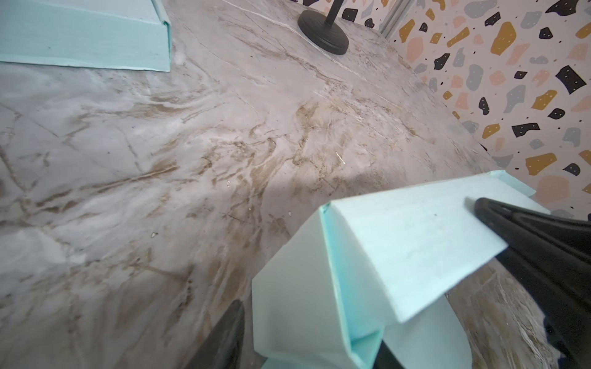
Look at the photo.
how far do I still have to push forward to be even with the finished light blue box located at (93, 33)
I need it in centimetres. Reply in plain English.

The along-axis distance from the fingertips to the finished light blue box located at (93, 33) works out to 13.9 centimetres.

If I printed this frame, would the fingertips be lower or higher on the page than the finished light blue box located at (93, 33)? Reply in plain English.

The fingertips are lower in the frame.

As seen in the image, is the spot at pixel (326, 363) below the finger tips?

Yes.

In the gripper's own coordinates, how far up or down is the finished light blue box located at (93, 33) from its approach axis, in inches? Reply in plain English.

The up/down move of the end effector in its own frame that lines it up with the finished light blue box located at (93, 33) is 4.7 inches up.

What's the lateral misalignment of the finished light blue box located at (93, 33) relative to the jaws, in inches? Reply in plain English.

The lateral shift required before the jaws line up with the finished light blue box located at (93, 33) is 6.0 inches to the left.

